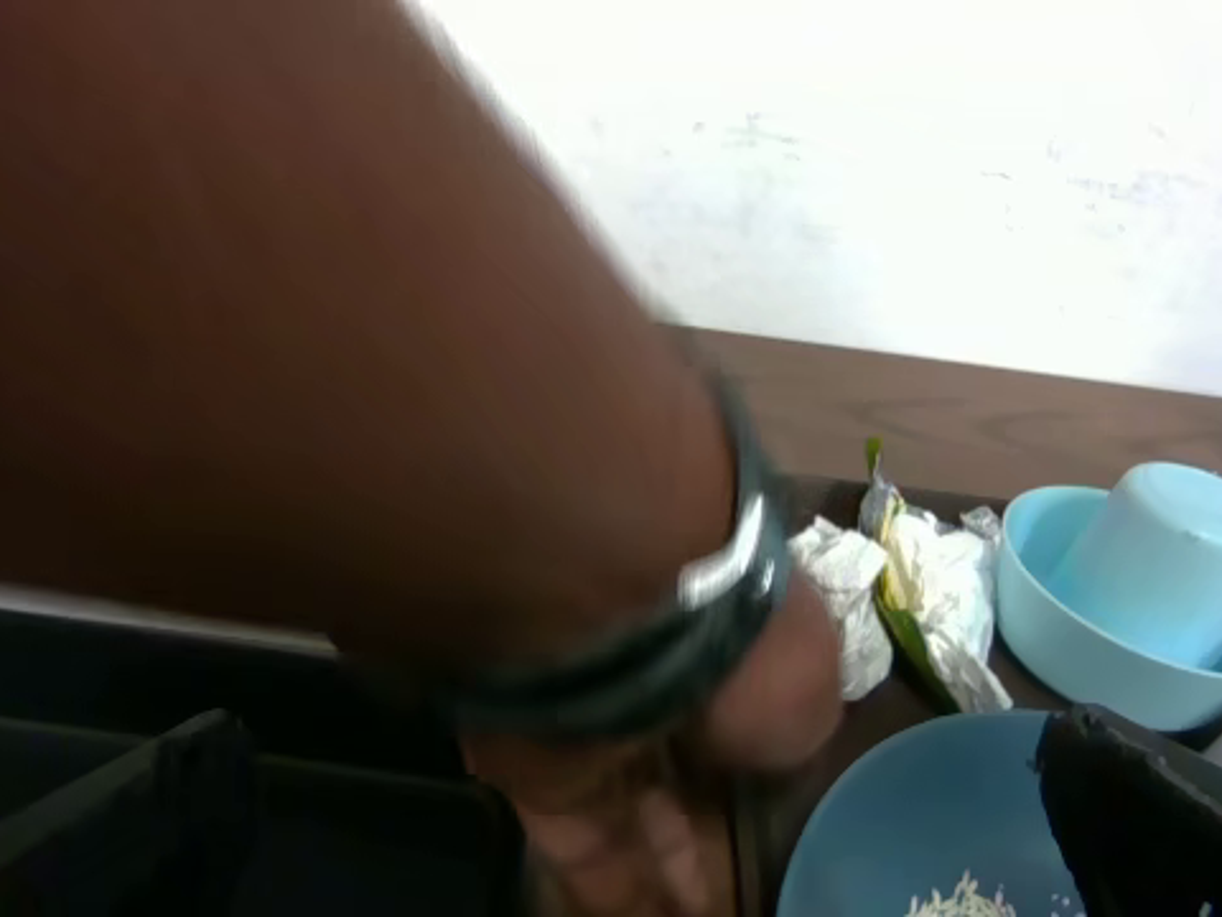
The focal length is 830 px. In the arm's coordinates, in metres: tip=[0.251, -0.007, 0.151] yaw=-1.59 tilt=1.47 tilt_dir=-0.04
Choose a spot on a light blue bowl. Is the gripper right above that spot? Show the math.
Light blue bowl: pixel (1167, 696)
Spot straight below the gripper: below the picture
Offset right in the picture ~ 0.218 m
Offset up in the picture ~ 0.150 m
Picture right, in the arm's axes = (cos(yaw), sin(yaw)) = (cos(-1.59), sin(-1.59)) = (-0.019, -1.000)
Picture up, in the arm's axes = (-sin(yaw), cos(yaw)) = (1.000, -0.019)
Move = offset right * picture right + offset up * picture up = 0.218 * (-0.019, -1.000) + 0.150 * (1.000, -0.019) = (0.146, -0.221) m
Target = tip + move = (0.251, -0.007) + (0.146, -0.221) = (0.397, -0.228) m
Length of the move = sqrt(0.146**2 + (-0.221)**2) = 0.265 m
Lined up (within 0.02 m)? 0.265 >= 0.02, so no
